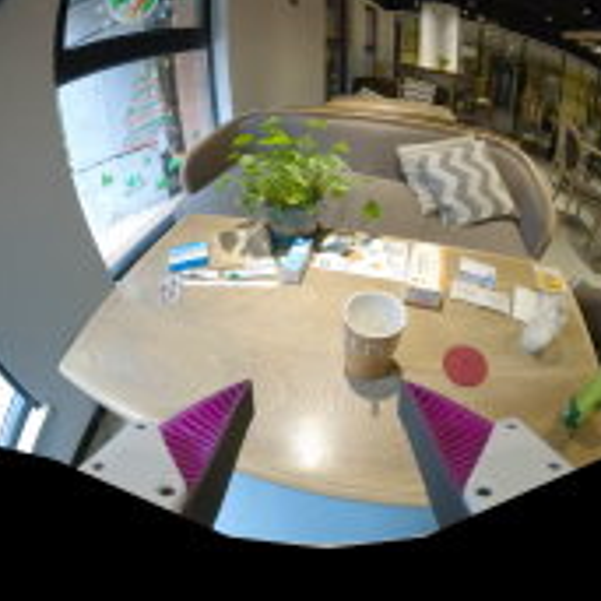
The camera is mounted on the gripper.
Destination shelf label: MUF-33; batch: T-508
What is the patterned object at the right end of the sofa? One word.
Cushion

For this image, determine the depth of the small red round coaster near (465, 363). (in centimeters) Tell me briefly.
Approximately 49.1 cm.

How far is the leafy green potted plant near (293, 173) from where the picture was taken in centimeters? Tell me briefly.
Looks like 62.5 cm.

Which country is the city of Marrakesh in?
Morocco

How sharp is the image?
Slightly blurry, low resolution

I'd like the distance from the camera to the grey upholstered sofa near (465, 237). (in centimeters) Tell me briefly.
Looks like 114.9 cm.

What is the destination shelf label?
The destination shelf label is MUF-33.

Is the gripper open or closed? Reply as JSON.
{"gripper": "open"}

